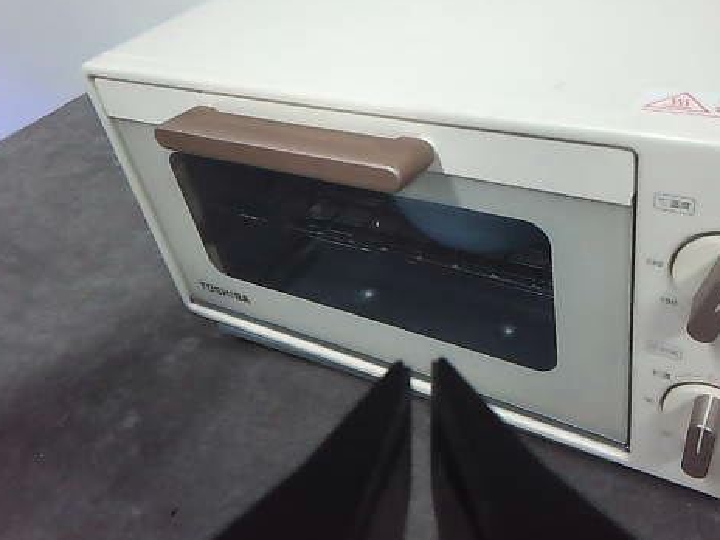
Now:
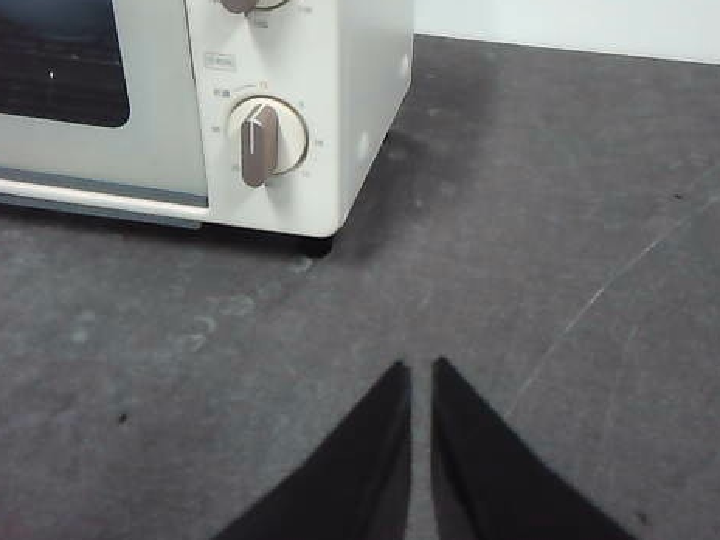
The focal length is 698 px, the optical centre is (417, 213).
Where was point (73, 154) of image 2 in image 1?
[496, 380]
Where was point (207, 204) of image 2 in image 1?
[627, 450]
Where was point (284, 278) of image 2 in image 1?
[705, 530]
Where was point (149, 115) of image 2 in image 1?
[576, 370]
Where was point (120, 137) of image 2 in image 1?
[542, 378]
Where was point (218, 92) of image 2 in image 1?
[657, 373]
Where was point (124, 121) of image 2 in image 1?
[550, 368]
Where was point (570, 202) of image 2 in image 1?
out of view
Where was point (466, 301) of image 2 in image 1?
out of view
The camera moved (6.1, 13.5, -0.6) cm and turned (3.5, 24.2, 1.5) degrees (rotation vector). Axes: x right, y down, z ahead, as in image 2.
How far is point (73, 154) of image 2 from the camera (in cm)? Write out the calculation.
In image 1: (496, 380)
Lens distortion: small
Corrected for the turn = (496, 380) rotated by (-3.5, -24.2, -1.5) degrees = (198, 436)
Shift in y = 436 - 154 = 282 px
Pixels from centre = 436 - 213 = 223 px
Depth = (focal length * move down - pixels from centre * move ahead) / shift = (698 * 13.5 - 223 * (-0.6)) / 282 = (9423 - (-133.8)) / 282 = 9556.8 / 282 = 33.9 cm
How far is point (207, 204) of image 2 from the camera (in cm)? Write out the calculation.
In image 1: (627, 450)
Lens distortion: small
Corrected for the turn = (627, 450) rotated by (-3.5, -24.2, -1.5) degrees = (333, 488)
Shift in y = 488 - 204 = 284 px
Pixels from centre = 488 - 213 = 275 px
Depth = (focal length * move down - pixels from centre * move ahead) / shift = (698 * 13.5 - 275 * (-0.6)) / 284 = (9423 - (-165)) / 284 = 9588 / 284 = 33.8 cm
